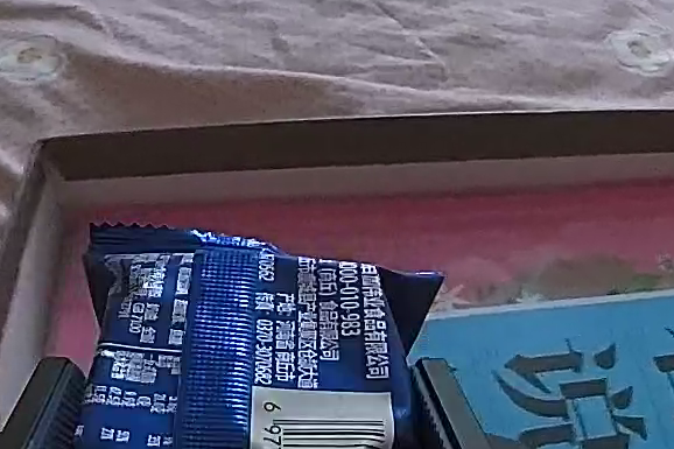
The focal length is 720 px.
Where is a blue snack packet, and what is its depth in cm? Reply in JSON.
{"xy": [245, 437], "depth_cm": 10.0}
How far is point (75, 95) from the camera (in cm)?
28.3
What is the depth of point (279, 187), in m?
0.235
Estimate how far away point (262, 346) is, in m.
0.113
